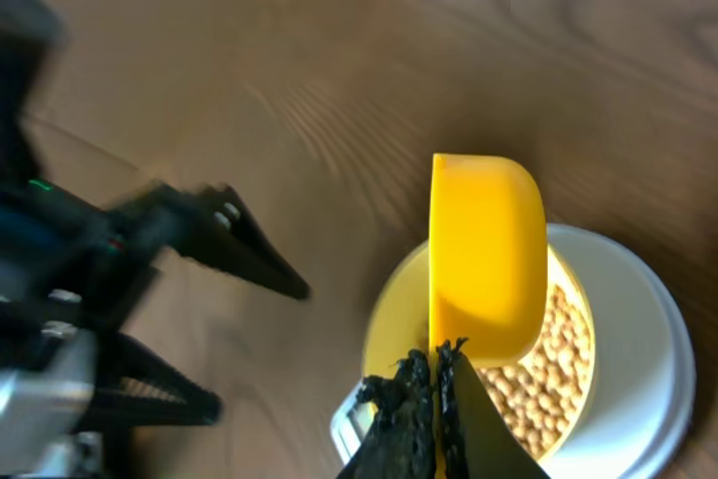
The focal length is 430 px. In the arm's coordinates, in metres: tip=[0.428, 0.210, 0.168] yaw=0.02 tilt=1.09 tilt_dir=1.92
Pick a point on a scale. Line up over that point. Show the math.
Scale: pixel (625, 439)
Going straight down, the gripper lands at: (584, 455)
Offset right in the image ≈ 0.018 m
Offset up in the image ≈ 0.006 m
Image right, in the arm's axes = (cos(yaw), sin(yaw)) = (cos(0.02), sin(0.02)) = (1.000, 0.020)
Image up, in the arm's axes = (-sin(yaw), cos(yaw)) = (-0.020, 1.000)
Move = offset right × image right + offset up × image up = 0.018 × (1.000, 0.020) + 0.006 × (-0.020, 1.000) = (0.018, 0.006) m
New position = tip + move = (0.428, 0.210) + (0.018, 0.006) = (0.446, 0.216) m
Length of the move = √(0.018² + 0.006²) = 0.019 m
Lined up to begin with (within 0.02 m)? 0.019 < 0.02, so yes
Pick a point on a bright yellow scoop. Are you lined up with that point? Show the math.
Bright yellow scoop: pixel (488, 224)
Going straight down, the gripper lands at: (584, 455)
Offset right in the image ≈ 0.016 m, ignoring height (the point only appears left of the landing spot because of the viewpoint)
Offset up in the image ≈ 0.045 m
Image right, in the arm's axes = (cos(yaw), sin(yaw)) = (cos(0.02), sin(0.02)) = (1.000, 0.020)
Image up, in the arm's axes = (-sin(yaw), cos(yaw)) = (-0.020, 1.000)
Move = offset right × image right + offset up × image up = 0.016 × (1.000, 0.020) + 0.045 × (-0.020, 1.000) = (0.015, 0.045) m
New position = tip + move = (0.428, 0.210) + (0.015, 0.045) = (0.443, 0.255) m
Length of the move = √(0.015² + 0.045²) = 0.047 m
Lined up (within 0.02 m)? 0.047 ≥ 0.02, so no
